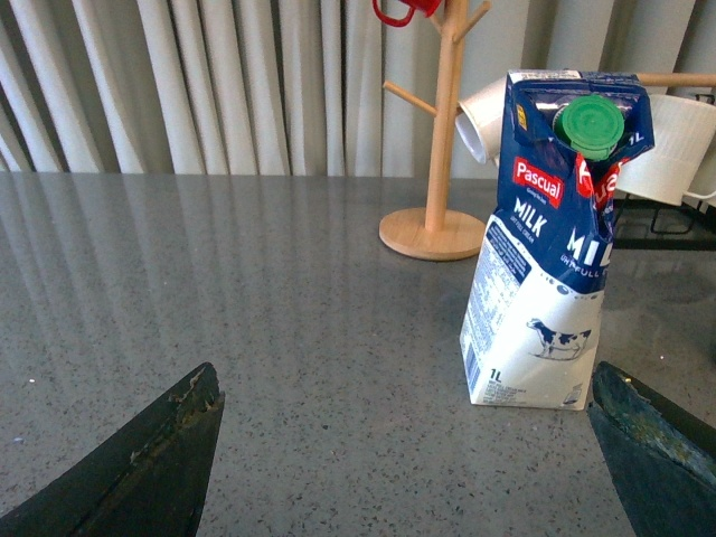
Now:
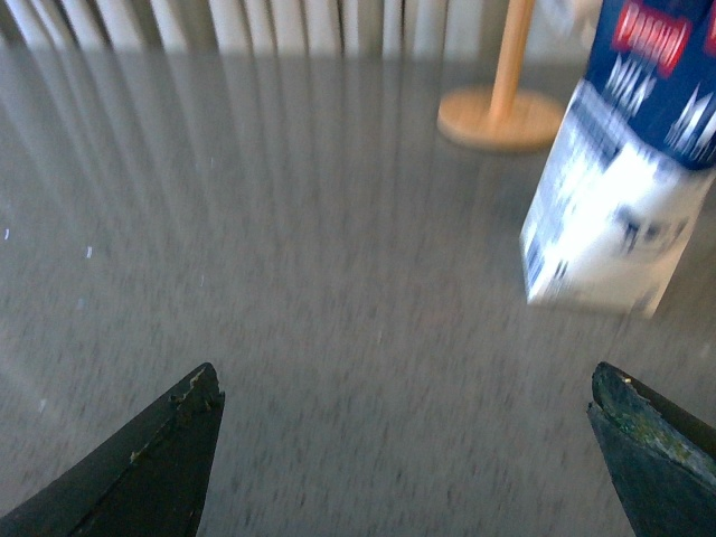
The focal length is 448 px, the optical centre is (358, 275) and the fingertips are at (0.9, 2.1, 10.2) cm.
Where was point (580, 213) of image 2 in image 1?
[503, 324]
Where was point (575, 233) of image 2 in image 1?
[501, 343]
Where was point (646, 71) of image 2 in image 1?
[538, 209]
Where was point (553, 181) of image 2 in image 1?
[479, 296]
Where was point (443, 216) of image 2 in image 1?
[389, 325]
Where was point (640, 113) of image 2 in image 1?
[539, 241]
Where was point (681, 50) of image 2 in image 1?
[560, 197]
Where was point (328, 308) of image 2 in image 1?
[281, 424]
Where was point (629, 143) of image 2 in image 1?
[534, 265]
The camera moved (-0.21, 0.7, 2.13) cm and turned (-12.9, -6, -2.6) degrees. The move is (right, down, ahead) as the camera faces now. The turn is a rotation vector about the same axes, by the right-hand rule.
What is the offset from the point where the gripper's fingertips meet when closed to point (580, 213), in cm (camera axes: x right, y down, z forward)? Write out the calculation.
In image 1: (503, 324)
Lens distortion: small
Corrected for the turn = (503, 324) rotated by (12.9, 6, 2.6) degrees = (557, 230)
Shift in x = 557 − 580 = -23 px
Pixels from centre = 557 − 358 = 199 px
Depth = (focal length × move right − pixels from centre × move ahead) / shift = (448 × (-0.21) − 199 × 2.13) / (-23) = (-94.08 − 423.87) / (-23) = -517.95 / (-23) = 22.5 cm
Right of the camera = (x − centre x) × depth / focal length = (580 − 358) × 22.5 / 448 = 11.1 cm
Down from the camera = (y − centre y) × depth / focal length = (213 − 275) × 22.5 / 448 = -3.1 cm
From the fingertips = (right, down, depth) − fingertips = (11.1, -3.1, 22.5) − (0.9, 2.1, 10.2) = (10.2, -5.2, 12.3) cm
Would closing now pinch that exact spot? no
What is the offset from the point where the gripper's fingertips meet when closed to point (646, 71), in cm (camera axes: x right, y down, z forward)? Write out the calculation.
In image 1: (538, 209)
Lens distortion: small
Corrected for the turn = (538, 209) rotated by (12.9, 6, 2.6) degrees = (614, 105)
Shift in y = 105 − 71 = 34 px
Pixels from centre = 105 − 275 = -170 px
Depth = (focal length × move down − pixels from centre × move ahead) / shift = (448 × 0.7 − (-170) × 2.13) / 34 = (313.6 − (-362.1)) / 34 = 675.7 / 34 = 19.9 cm
Right of the camera ≈ 12.9 cm
Down from the camera ≈ -9.2 cm
From the fingertips = (right, down, depth) − fingertips = (12.9, -9.2, 19.9) − (0.9, 2.1, 10.2) = (12.0, -11.3, 9.7) cm
Would closing now pinch that exact spot? no
